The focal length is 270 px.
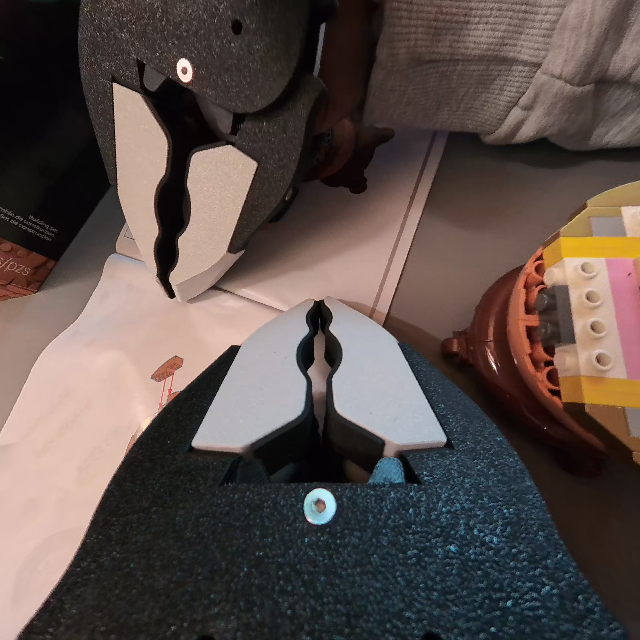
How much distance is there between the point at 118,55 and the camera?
0.313ft

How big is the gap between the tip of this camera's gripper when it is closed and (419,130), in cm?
13.0

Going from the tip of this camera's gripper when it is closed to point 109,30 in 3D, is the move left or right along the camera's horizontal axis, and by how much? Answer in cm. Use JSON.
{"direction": "left", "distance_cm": 7.2}

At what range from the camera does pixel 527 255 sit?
5.46 inches

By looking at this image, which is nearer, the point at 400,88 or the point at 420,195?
the point at 400,88

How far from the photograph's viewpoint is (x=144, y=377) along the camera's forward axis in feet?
0.493

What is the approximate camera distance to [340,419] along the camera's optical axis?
0.070 meters

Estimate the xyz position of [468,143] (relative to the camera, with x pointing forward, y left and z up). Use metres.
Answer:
(0.162, -0.090, 0.106)

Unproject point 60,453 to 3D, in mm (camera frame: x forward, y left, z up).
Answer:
(145, 140, -72)

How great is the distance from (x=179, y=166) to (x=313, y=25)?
71mm

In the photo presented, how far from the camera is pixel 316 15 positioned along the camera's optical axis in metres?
0.083

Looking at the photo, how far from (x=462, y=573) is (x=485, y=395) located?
0.325 feet

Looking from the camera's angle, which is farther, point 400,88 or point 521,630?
point 400,88

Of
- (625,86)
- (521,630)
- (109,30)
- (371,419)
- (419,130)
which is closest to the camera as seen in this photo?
(521,630)

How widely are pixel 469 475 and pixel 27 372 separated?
23.4 cm

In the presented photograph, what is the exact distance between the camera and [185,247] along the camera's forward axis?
0.418 ft

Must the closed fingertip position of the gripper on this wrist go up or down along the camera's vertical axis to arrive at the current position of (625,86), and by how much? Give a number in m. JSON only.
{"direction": "up", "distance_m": 0.096}

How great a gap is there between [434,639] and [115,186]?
0.172 metres

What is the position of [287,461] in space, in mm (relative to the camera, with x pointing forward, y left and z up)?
(74, 9, -39)

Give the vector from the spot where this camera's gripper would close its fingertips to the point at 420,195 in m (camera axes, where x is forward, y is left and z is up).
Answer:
(0.013, -0.058, 0.064)

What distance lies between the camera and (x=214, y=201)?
113 millimetres

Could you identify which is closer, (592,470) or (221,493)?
(221,493)

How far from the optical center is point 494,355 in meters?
0.105

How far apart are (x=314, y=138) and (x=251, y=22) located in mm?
83

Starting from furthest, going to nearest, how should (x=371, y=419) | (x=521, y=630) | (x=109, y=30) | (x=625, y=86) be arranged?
(x=625, y=86) > (x=109, y=30) > (x=371, y=419) > (x=521, y=630)

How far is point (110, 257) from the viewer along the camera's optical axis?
17.4 cm

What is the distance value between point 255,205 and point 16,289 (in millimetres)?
179
